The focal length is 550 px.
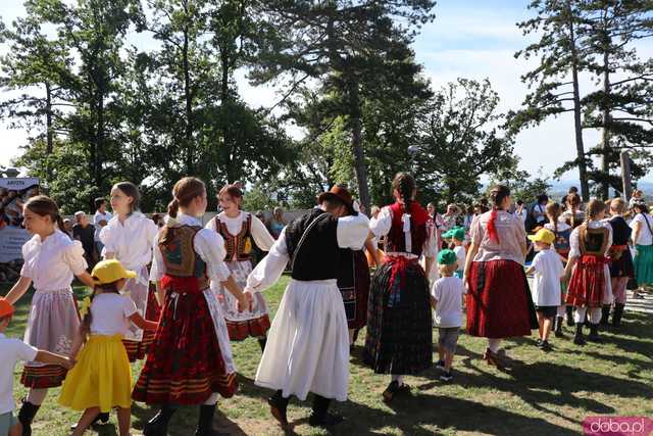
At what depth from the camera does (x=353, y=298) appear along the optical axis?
5527mm

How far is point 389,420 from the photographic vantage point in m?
4.41

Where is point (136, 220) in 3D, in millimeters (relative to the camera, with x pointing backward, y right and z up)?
(-5023, -1730, -19)

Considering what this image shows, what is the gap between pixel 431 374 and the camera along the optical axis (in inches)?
221

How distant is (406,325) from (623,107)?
23461mm

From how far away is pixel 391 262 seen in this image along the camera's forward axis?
15.9 feet

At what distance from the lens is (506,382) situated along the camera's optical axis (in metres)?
5.34

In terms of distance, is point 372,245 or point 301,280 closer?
point 301,280

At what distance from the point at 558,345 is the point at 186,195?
5004mm

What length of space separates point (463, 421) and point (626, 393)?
1714 mm

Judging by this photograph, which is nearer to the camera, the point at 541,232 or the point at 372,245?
the point at 372,245

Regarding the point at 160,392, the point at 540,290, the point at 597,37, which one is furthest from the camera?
the point at 597,37

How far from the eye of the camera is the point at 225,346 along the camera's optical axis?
3.88 meters

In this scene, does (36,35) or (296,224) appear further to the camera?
(36,35)

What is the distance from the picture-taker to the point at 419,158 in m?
38.1

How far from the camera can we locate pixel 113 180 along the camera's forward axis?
1050 inches

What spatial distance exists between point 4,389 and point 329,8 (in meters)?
17.9

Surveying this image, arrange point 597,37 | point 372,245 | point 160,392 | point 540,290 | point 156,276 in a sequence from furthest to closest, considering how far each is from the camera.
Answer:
point 597,37
point 540,290
point 372,245
point 156,276
point 160,392

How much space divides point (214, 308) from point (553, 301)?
4331 mm

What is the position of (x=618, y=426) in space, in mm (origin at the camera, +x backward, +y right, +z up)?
(-4234, 2240, -1595)

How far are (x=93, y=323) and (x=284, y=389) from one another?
1425mm

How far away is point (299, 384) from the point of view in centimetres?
408

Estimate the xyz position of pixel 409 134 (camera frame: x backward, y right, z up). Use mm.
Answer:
(-38469, 5789, 5825)
